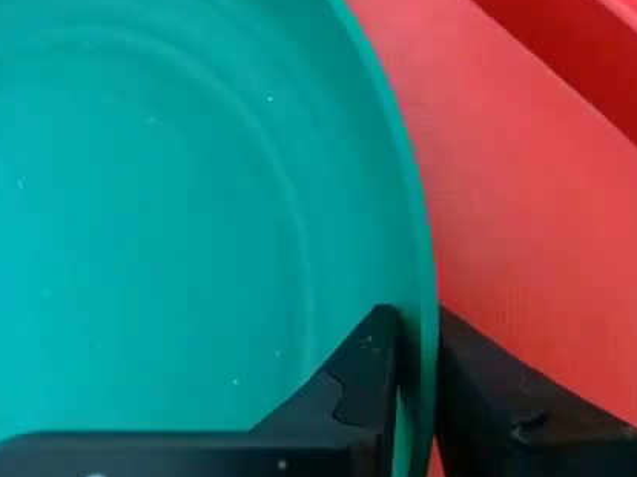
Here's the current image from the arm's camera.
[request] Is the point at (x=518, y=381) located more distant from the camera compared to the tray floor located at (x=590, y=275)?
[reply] Nope.
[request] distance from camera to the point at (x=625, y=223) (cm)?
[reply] About 12.6cm from the camera.
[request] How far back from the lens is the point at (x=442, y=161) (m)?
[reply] Maybe 0.141m.
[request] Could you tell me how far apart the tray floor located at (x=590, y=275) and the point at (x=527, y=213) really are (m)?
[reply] approx 0.023m
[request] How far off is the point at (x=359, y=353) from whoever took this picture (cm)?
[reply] Its depth is about 8.0cm.
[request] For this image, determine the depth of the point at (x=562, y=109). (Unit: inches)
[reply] Around 5.3in.
